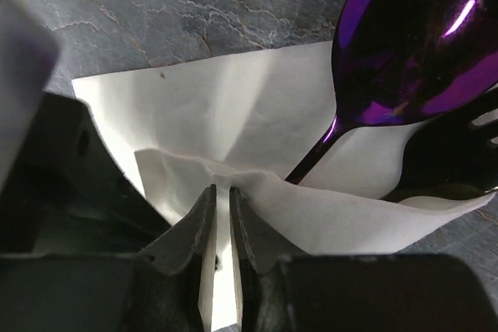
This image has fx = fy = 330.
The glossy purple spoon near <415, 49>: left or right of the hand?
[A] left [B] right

[B] right

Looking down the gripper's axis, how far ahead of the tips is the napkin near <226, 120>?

18 mm.

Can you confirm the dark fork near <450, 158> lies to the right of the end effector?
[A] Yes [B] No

[A] Yes

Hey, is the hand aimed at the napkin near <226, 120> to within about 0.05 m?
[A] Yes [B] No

[A] Yes

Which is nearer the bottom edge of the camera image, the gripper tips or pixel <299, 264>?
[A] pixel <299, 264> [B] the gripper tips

[A] pixel <299, 264>

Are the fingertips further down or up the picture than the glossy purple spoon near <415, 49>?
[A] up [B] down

[B] down

